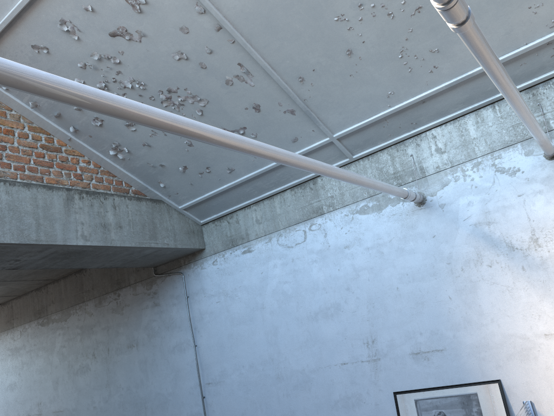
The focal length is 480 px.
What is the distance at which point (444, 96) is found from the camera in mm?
4758

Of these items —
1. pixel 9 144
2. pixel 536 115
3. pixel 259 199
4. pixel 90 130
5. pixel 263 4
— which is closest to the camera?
pixel 263 4

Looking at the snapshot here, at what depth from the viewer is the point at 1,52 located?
184 inches

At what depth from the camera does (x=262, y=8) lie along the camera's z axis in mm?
4112

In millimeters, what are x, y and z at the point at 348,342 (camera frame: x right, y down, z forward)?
(808, 1527, 5448)

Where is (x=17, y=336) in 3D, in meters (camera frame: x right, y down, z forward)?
(-5.25, 2.60, 9.71)

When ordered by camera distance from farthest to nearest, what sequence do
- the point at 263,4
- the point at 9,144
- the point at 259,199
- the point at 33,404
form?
the point at 33,404, the point at 259,199, the point at 9,144, the point at 263,4

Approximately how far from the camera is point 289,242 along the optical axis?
6042 millimetres

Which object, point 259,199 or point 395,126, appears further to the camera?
point 259,199

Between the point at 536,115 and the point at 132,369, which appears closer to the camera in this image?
the point at 536,115

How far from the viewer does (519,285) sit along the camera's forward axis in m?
4.48

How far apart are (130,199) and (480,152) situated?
13.5ft

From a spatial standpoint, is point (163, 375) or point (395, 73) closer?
point (395, 73)

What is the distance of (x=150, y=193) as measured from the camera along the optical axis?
20.9 ft

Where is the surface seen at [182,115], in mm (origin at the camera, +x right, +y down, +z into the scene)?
(-1025, -1001, 5208)

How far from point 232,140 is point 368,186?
5.74 feet

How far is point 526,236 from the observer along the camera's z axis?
4486mm

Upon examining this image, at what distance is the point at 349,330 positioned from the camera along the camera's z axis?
545 centimetres

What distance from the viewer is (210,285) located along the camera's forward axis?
6.75 m

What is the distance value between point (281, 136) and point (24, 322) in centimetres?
731

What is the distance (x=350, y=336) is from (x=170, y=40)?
3.65 meters

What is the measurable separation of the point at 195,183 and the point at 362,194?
7.04 feet

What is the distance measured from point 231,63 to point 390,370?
3.57 meters
